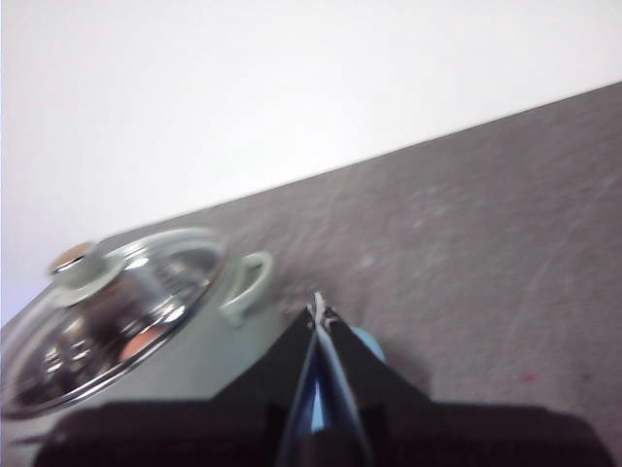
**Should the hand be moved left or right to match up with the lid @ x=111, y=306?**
left

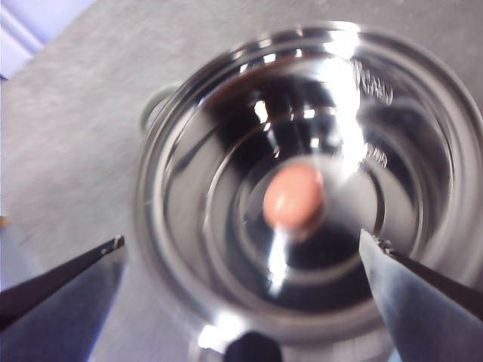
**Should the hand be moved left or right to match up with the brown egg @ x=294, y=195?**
right

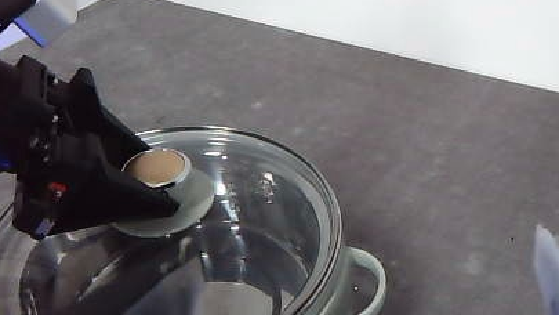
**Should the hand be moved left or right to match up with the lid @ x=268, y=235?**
left

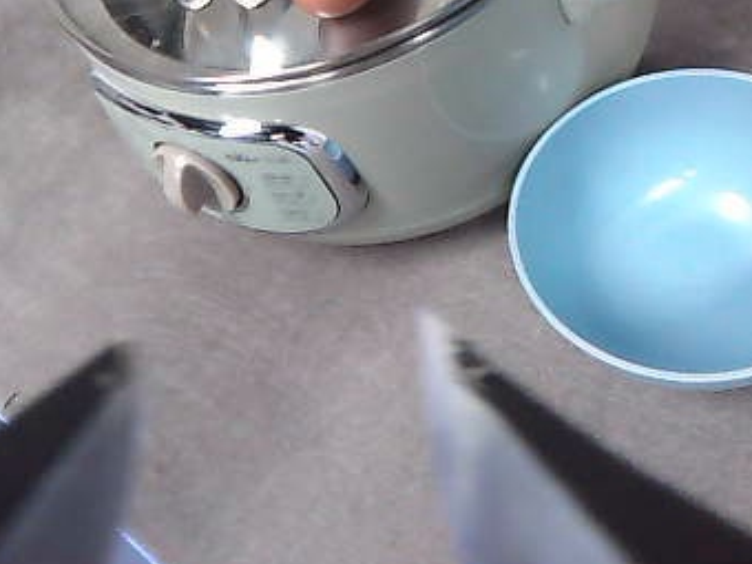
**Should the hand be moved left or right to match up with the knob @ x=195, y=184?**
left

